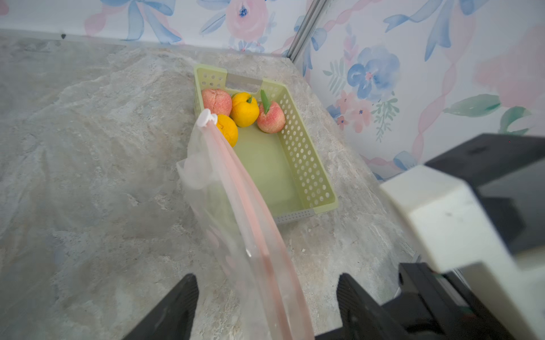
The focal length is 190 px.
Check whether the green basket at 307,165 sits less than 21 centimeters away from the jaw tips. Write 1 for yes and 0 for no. 0
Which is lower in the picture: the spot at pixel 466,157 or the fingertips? The fingertips.
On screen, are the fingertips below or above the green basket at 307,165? Below.
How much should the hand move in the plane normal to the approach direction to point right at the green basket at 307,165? Right 0.081 meters / down 0.080 meters.
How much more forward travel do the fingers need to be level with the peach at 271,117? Approx. 0.363 meters.
